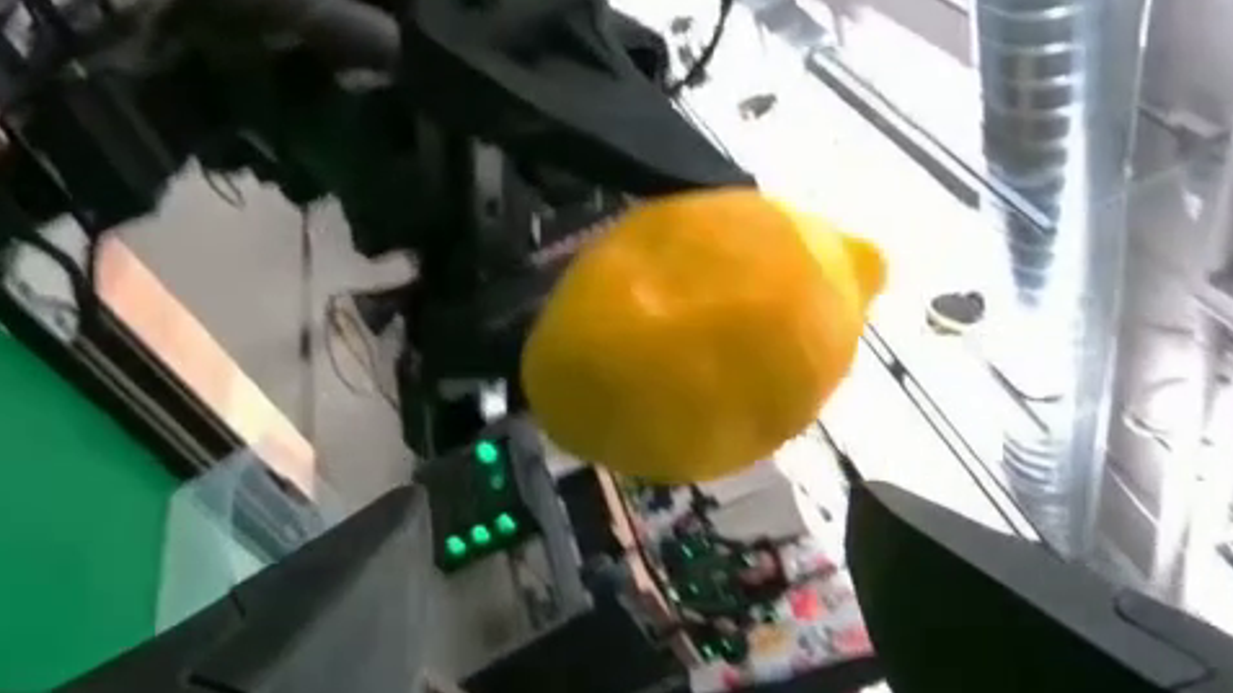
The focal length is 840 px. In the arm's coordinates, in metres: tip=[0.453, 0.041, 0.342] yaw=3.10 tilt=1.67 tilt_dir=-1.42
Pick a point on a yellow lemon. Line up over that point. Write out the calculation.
Yellow lemon: pixel (699, 324)
Spot straight below the gripper: below the picture
Offset right in the picture ≈ -0.015 m
Offset up in the picture ≈ 0.033 m
Picture right, in the arm's axes = (cos(yaw), sin(yaw)) = (cos(3.10), sin(3.10)) = (-0.999, 0.042)
Picture up, in the arm's axes = (-sin(yaw), cos(yaw)) = (-0.042, -0.999)
Move = offset right × picture right + offset up × picture up = -0.015 × (-0.999, 0.042) + 0.033 × (-0.042, -0.999) = (0.014, -0.034) m
Target = tip + move = (0.453, 0.041) + (0.014, -0.034) = (0.467, 0.007) m
Distance to move = √(0.014² + (-0.034)²) = 0.037 m
Lined up before the move (within 0.02 m)? 0.037 ≥ 0.02, so no
